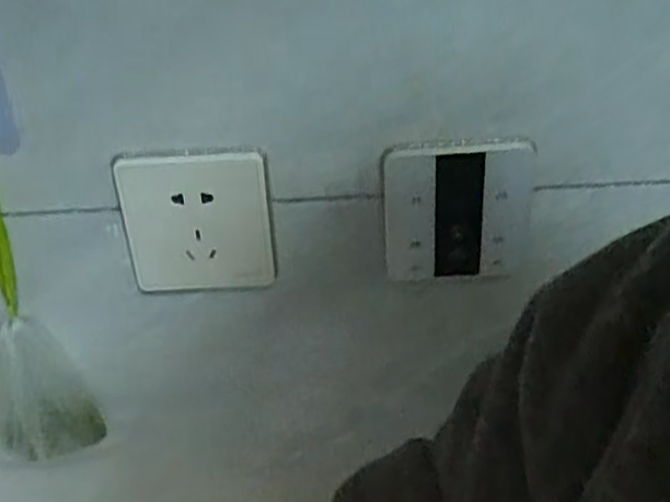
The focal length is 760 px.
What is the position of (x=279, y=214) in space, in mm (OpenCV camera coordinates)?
(-33, -22, 462)

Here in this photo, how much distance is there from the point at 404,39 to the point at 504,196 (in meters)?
0.107

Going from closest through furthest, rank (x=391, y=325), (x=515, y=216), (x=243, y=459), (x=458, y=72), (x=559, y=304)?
(x=559, y=304), (x=458, y=72), (x=515, y=216), (x=391, y=325), (x=243, y=459)

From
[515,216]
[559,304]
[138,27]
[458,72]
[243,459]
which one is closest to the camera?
[559,304]

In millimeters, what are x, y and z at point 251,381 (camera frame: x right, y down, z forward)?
(-61, 94, 551)

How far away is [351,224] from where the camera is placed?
18.48 inches

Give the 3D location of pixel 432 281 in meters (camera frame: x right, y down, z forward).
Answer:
(0.062, 0.019, 0.486)

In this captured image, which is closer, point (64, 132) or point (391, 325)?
point (64, 132)

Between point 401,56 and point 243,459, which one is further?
point 243,459

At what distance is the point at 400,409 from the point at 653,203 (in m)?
0.231

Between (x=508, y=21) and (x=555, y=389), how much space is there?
207 mm

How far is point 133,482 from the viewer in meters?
0.600

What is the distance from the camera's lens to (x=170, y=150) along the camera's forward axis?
1.425 ft

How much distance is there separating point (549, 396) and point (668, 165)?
0.231 meters

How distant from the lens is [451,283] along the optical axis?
48.8cm

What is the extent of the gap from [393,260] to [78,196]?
0.639ft

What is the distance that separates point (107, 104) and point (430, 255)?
0.214m

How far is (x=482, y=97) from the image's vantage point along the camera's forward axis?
0.418 metres

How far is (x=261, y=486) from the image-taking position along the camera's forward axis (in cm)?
60.9

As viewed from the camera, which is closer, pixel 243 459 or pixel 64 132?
pixel 64 132

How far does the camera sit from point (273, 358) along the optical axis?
1.761 ft

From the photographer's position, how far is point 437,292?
49.4cm

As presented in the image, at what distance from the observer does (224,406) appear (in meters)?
0.567
